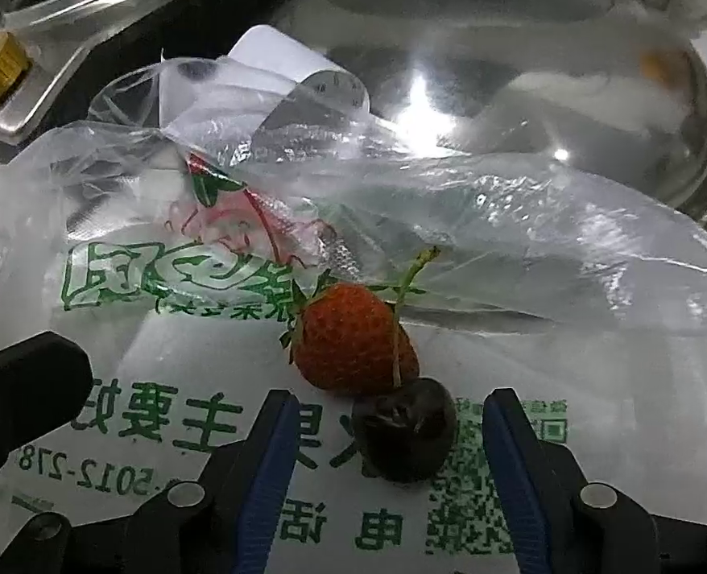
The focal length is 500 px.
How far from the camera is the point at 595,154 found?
0.17 meters

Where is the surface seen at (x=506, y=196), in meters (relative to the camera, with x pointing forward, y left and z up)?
(0.111, -0.036, 0.021)

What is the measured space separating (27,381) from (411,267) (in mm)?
102

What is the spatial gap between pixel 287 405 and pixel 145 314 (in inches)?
4.07

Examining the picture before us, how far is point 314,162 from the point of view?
146 mm

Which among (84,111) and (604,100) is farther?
(84,111)

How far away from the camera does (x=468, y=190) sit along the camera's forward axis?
0.12m

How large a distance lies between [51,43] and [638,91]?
0.972 feet

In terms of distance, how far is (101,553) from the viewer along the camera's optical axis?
0.07 metres

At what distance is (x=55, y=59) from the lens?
0.20 metres

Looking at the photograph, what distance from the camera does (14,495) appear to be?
13.9cm

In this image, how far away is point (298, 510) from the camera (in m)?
0.13

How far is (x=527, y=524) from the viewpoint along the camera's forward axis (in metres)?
0.07

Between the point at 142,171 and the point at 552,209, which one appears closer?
the point at 552,209

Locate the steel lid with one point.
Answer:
(502, 67)

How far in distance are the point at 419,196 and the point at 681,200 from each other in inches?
5.06

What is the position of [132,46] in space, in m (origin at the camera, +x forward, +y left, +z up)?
(0.218, 0.117, 0.123)
